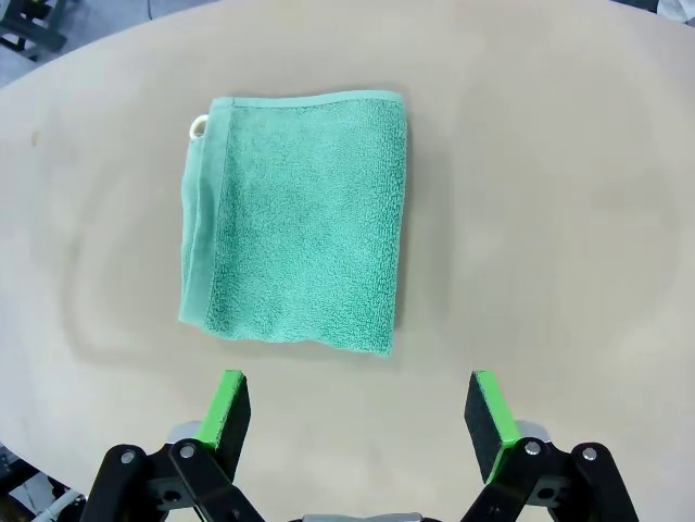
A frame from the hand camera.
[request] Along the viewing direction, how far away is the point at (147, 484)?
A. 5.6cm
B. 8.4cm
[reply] B
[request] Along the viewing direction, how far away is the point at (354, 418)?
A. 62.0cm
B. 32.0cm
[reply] B
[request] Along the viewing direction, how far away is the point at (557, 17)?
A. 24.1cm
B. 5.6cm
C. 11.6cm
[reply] A
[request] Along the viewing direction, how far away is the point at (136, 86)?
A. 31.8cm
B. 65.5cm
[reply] A
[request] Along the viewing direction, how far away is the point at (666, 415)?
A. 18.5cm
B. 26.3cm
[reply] B
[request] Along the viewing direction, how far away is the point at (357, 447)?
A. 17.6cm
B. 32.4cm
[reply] B
